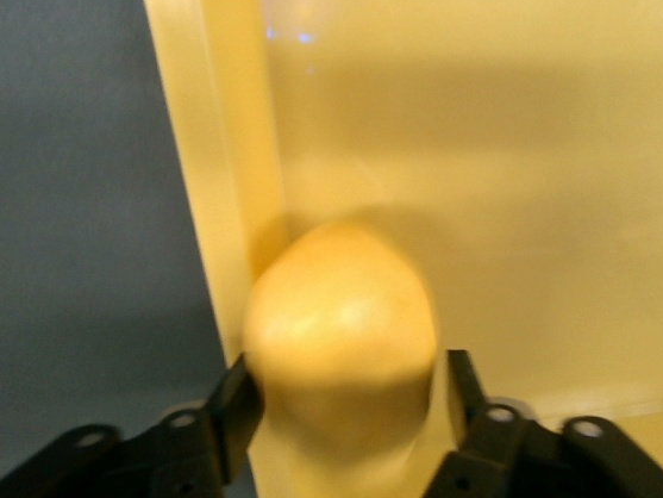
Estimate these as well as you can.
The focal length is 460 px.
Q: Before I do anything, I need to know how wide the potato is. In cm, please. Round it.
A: 6
